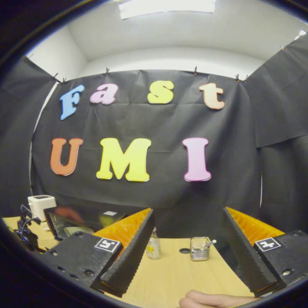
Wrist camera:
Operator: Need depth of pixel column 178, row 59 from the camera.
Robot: Around 107.4 cm
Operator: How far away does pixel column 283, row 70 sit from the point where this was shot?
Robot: Around 40.6 cm
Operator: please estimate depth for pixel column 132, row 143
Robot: Around 91.3 cm
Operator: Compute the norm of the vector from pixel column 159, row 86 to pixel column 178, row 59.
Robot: Around 50.1 cm
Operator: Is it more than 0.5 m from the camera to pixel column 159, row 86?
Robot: Yes
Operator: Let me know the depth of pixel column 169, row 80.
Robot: Around 100.2 cm
